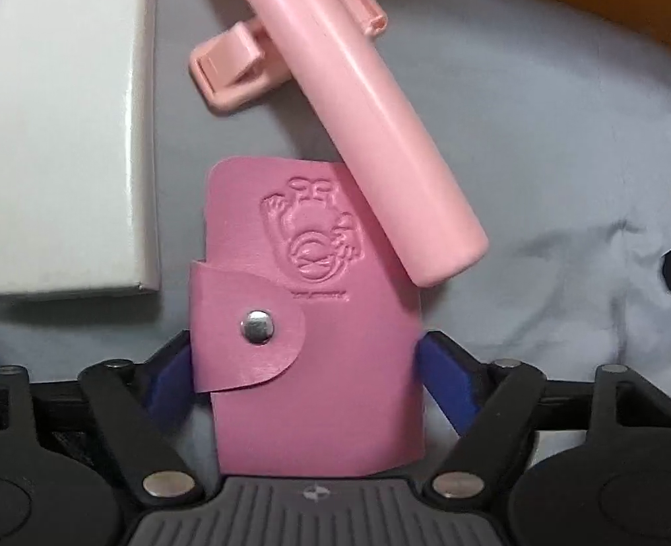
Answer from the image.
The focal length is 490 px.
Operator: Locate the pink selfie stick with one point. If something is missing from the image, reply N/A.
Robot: (332,73)
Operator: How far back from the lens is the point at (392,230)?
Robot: 14.4 centimetres
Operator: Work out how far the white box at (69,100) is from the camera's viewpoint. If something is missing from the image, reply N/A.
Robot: 12.7 centimetres
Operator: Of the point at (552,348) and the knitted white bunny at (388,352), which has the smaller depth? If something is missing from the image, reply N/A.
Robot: N/A
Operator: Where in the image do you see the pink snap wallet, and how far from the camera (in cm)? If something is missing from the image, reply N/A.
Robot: (313,311), 14.1 centimetres
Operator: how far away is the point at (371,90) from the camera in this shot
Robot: 13.9 centimetres
